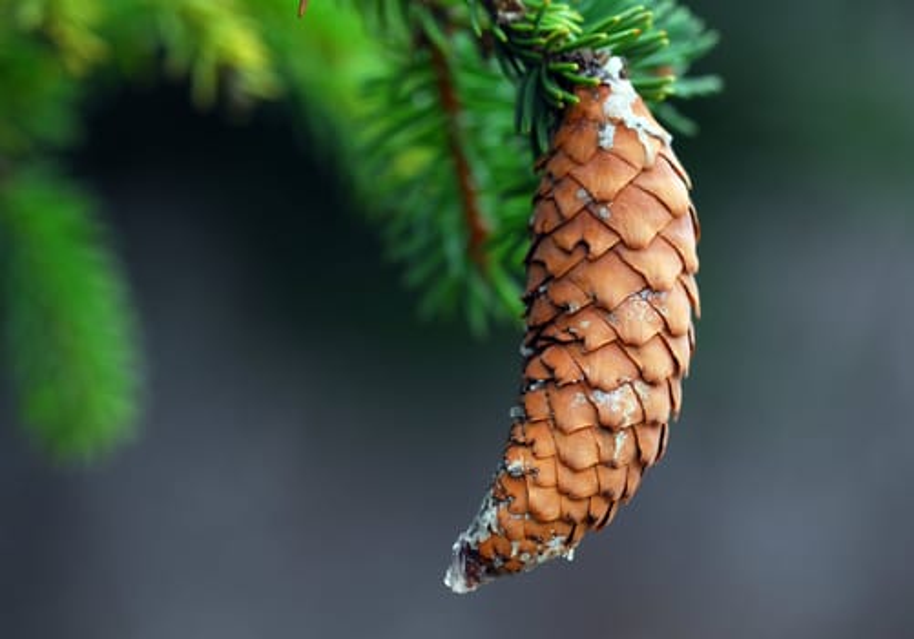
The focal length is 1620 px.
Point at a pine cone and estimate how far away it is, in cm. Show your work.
Pixel: (592, 336)
Edges: (540, 563), (621, 62)
Size in pixels = sqrt((621 - 540)^2 + (563 - 62)^2) = 508 px
True size: about 11.0 cm
Distance from the camera = focal length * true size / size in pixels = 1620 * 11.0 / 508 = 35.1 cm
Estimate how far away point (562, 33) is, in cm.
36.7
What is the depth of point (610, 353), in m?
0.350
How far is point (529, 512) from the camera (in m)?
0.345
